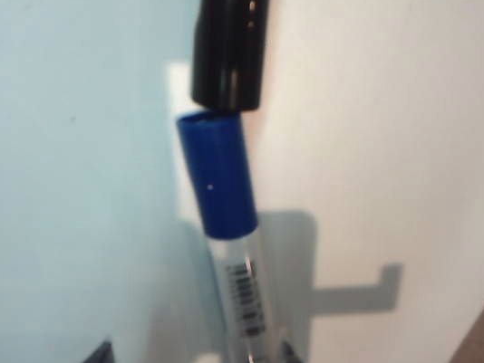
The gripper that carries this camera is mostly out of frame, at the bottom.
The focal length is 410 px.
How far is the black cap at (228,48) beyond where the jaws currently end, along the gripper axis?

3.1 cm

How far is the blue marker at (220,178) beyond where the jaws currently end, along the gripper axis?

2.8 cm

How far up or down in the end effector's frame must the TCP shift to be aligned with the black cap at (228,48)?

up: 6.3 cm

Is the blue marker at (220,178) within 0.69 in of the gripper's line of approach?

no

